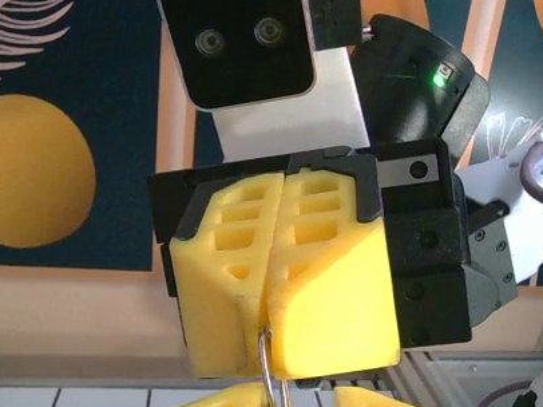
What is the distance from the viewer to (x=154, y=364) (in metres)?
0.71

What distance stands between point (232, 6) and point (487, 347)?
75.4 centimetres

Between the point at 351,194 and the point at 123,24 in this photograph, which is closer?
the point at 351,194

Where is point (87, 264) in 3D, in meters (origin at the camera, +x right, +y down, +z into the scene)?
(-0.226, 0.075, 0.657)

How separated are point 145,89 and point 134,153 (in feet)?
0.25

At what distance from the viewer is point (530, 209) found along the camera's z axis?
28.0 cm

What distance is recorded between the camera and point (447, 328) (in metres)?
0.17

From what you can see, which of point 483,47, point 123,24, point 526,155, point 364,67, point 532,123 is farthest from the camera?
point 532,123

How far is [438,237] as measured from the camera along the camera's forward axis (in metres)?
0.17

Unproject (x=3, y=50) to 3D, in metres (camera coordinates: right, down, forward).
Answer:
(-0.281, -0.161, 0.569)

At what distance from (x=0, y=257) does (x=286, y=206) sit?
0.61m

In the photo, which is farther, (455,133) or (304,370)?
(455,133)

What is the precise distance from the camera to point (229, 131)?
0.630 feet

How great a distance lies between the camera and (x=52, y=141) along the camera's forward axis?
1.986 feet

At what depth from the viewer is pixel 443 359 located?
74.7 cm

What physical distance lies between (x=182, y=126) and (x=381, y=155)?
468mm

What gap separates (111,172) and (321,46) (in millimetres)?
503

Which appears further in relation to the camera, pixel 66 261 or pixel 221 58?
pixel 66 261

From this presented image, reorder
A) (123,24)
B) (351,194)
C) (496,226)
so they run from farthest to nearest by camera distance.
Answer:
(123,24)
(496,226)
(351,194)

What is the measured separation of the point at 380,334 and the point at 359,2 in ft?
0.33

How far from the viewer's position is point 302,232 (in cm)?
12.1

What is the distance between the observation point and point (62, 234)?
64.1 cm

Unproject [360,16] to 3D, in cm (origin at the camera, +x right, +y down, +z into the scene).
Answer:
(2.7, -5.6, 16.0)
